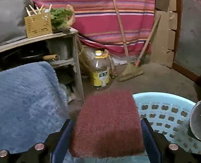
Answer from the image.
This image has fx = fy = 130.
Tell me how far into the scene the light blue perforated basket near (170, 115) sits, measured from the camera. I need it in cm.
about 25.3 cm
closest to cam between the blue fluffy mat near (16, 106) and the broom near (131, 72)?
the blue fluffy mat
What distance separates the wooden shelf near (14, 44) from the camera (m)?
about 0.586 m
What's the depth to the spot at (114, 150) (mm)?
about 93 mm
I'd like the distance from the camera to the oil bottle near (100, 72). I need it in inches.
about 42.1 in
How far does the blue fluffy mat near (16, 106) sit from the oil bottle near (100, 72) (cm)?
about 87.1 cm
